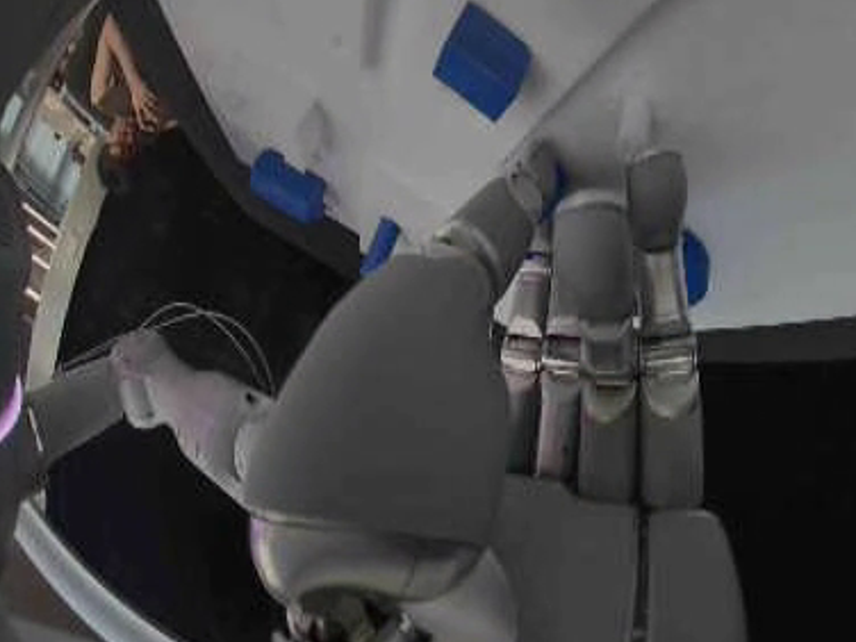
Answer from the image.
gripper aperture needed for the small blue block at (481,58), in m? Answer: Edge to edge, the small blue block at (481,58) spans 0.021 m.
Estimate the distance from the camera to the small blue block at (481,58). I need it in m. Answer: The camera sees the small blue block at (481,58) at a depth of 0.067 m.
